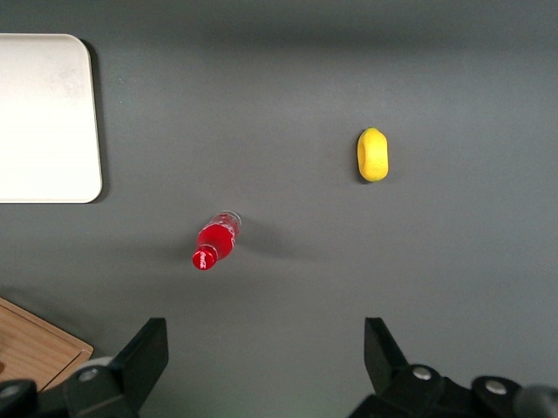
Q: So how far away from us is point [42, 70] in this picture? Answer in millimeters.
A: 541 millimetres.
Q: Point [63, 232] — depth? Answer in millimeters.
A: 591 millimetres.
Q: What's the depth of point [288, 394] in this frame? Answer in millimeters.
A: 657 millimetres.
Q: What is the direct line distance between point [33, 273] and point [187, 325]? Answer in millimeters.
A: 294 millimetres.
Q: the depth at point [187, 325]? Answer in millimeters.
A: 627 millimetres.
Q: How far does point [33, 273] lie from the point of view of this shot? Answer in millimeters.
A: 604 millimetres.
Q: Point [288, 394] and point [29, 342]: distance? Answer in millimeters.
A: 470 millimetres.
